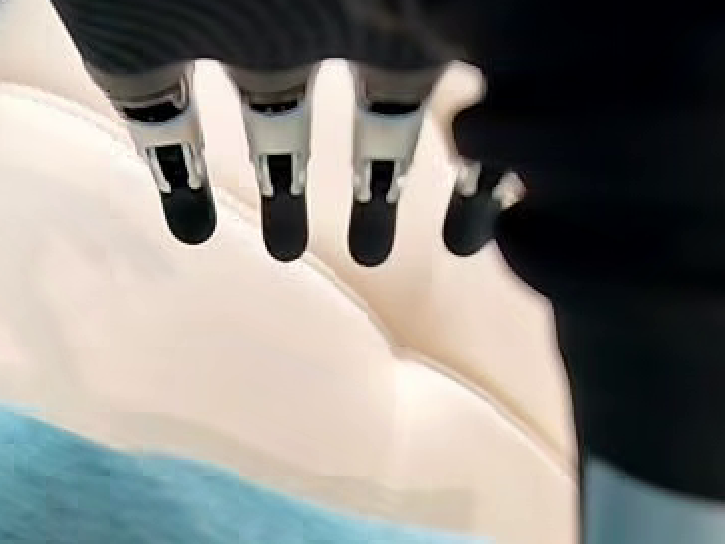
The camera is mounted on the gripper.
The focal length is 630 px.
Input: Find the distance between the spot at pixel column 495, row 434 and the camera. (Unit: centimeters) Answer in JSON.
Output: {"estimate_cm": 36.8}
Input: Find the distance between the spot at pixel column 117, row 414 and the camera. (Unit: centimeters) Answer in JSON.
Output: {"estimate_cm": 22.7}
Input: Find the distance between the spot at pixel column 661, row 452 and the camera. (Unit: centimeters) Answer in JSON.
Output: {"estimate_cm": 5.7}
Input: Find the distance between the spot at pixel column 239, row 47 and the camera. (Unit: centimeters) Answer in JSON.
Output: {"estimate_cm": 9.5}
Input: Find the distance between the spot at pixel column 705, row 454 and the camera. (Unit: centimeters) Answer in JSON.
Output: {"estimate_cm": 5.5}
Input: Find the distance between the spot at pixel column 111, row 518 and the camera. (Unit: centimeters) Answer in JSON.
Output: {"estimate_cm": 16.1}
